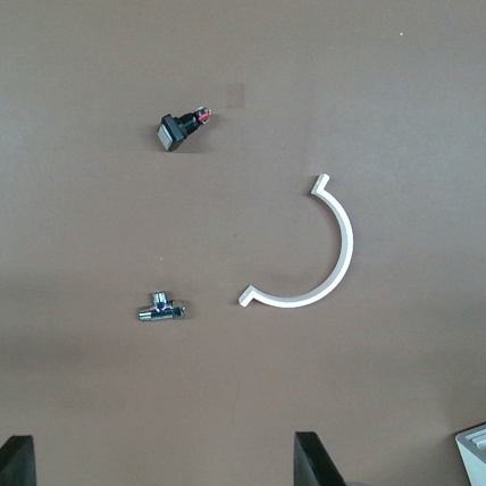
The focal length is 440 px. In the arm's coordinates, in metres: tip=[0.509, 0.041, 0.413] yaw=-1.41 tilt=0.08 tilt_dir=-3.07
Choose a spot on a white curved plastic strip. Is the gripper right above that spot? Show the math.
White curved plastic strip: at (323, 290)
Where the gripper would land: (188, 270)
Error right in the picture ≈ 0.173 m
Error up in the picture ≈ -0.026 m
Picture right, in the arm's axes = (cos(yaw), sin(yaw)) = (cos(-1.41), sin(-1.41)) = (0.160, -0.987)
Picture up, in the arm's axes = (-sin(yaw), cos(yaw)) = (0.987, 0.160)
Move = error right × picture right + error up × picture up = 0.173 × (0.160, -0.987) + (-0.026) × (0.987, 0.160) = (0.002, -0.175) m
Target = tip + move = (0.509, 0.041) + (0.002, -0.175) = (0.511, -0.134) m
Distance to move = √(0.002² + (-0.175)²) = 0.175 m
Lined up (within 0.02 m)? 0.175 ≥ 0.02, so no
